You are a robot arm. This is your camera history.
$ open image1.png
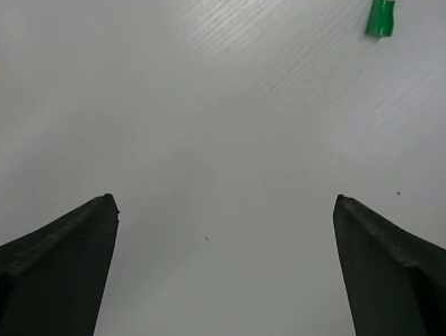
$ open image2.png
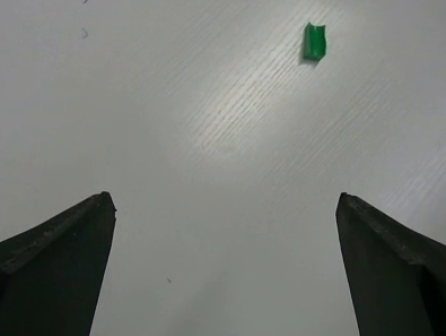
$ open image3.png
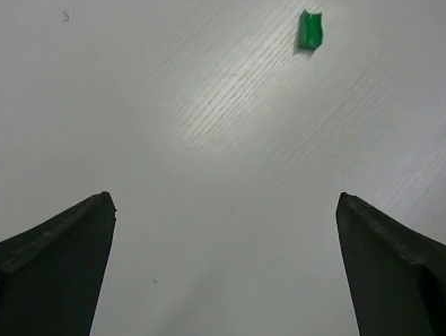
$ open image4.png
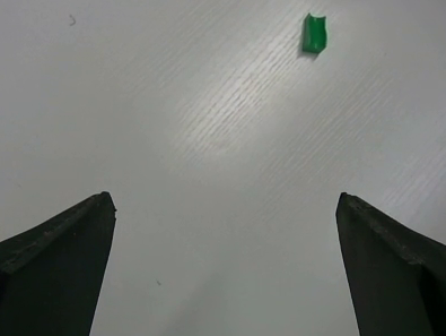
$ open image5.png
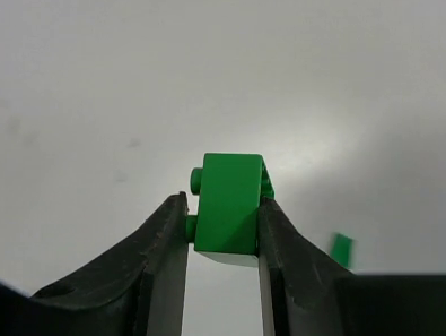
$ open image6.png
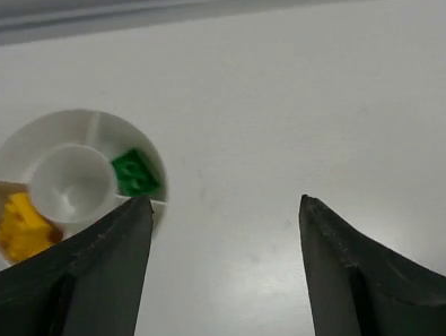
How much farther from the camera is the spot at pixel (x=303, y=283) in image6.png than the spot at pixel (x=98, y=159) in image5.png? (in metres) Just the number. 0.090
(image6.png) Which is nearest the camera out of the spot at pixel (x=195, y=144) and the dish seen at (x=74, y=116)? dish seen at (x=74, y=116)
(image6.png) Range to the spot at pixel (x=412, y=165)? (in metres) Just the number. 0.522
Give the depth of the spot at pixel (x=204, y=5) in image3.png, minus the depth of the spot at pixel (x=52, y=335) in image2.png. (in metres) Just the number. 0.260
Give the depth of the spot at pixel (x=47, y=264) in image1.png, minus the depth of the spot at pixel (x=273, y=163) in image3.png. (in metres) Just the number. -0.265
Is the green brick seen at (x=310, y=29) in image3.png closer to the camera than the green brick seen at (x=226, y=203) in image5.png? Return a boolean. False
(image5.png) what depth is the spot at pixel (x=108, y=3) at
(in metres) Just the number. 0.398
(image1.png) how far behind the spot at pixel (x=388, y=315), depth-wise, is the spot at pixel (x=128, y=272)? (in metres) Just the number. 0.294
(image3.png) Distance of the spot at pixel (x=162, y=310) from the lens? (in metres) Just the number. 0.348
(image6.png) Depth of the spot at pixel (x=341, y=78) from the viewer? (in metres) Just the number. 0.546
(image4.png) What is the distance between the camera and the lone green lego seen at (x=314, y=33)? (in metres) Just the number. 0.367
